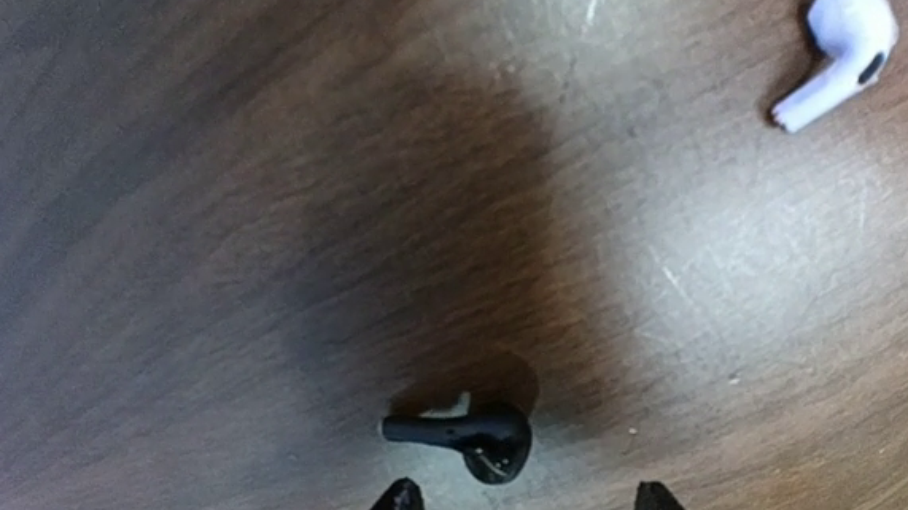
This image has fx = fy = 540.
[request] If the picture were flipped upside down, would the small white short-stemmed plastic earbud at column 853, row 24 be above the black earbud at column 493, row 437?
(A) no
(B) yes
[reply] A
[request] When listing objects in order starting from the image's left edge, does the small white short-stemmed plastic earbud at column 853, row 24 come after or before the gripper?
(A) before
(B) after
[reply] B
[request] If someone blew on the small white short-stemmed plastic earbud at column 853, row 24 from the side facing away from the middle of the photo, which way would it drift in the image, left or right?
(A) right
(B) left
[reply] B
